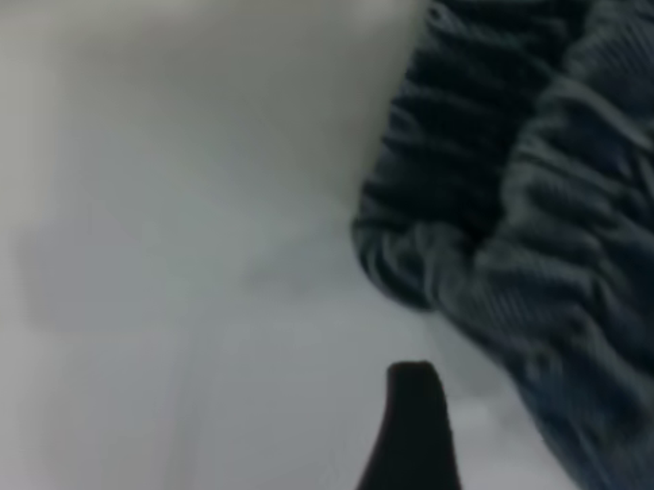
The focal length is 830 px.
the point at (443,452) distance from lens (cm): 10.0
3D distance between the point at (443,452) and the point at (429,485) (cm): 0.8
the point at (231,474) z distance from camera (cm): 14.8
